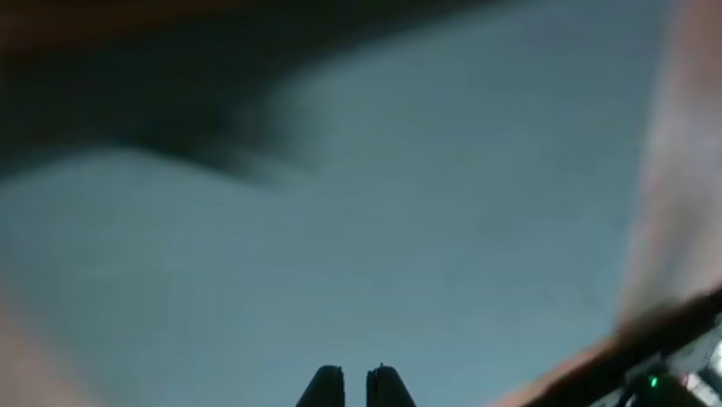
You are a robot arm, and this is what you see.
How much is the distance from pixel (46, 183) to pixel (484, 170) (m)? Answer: roughly 0.207 m
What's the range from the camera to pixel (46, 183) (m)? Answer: roughly 0.174 m
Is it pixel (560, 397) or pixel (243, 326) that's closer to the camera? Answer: pixel (243, 326)
